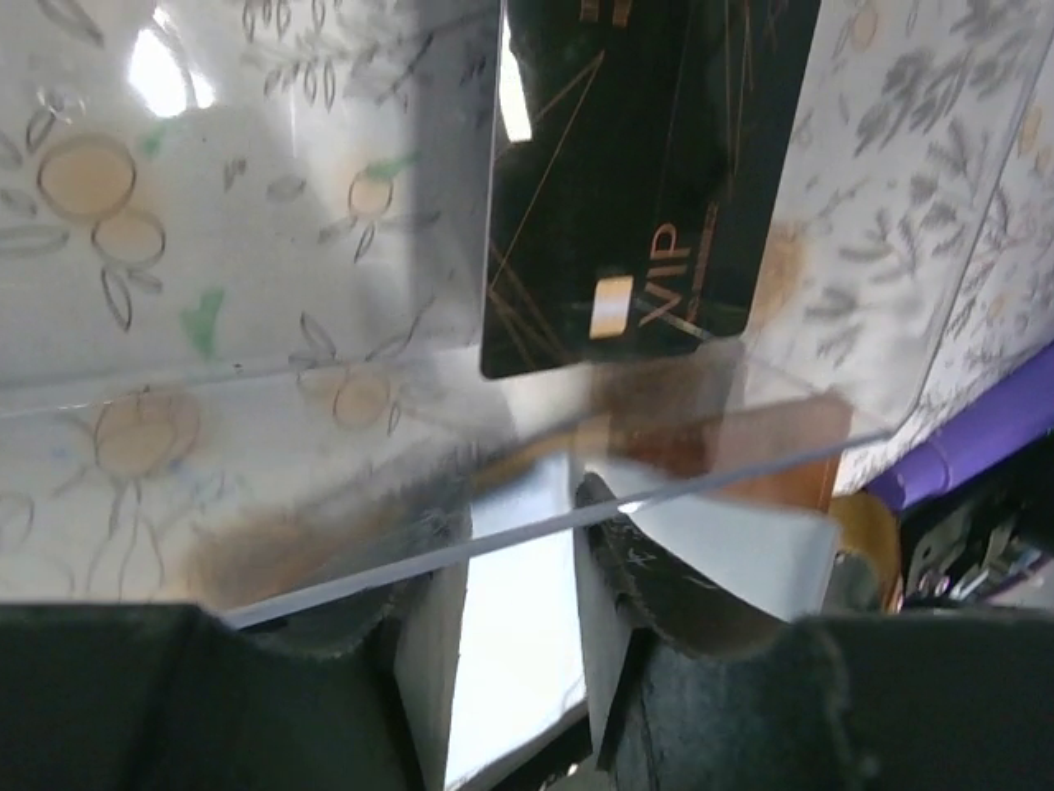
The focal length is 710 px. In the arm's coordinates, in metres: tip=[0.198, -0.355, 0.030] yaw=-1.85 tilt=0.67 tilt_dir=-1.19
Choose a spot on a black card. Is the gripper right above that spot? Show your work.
Black card: at (649, 89)
Where the gripper would land: (473, 450)
Gap right in the picture ~ 0.023 m
Gap up in the picture ~ 0.077 m
Picture right, in the arm's axes = (cos(yaw), sin(yaw)) = (cos(-1.85), sin(-1.85)) = (-0.276, -0.961)
Picture up, in the arm's axes = (-sin(yaw), cos(yaw)) = (0.961, -0.276)
Move = gap right * picture right + gap up * picture up = 0.023 * (-0.276, -0.961) + 0.077 * (0.961, -0.276) = (0.068, -0.043) m
Target = tip + move = (0.198, -0.355) + (0.068, -0.043) = (0.266, -0.398) m
Distance to move = sqrt(0.068**2 + (-0.043)**2) = 0.080 m
Lined up (within 0.02 m)? 0.080 >= 0.02, so no
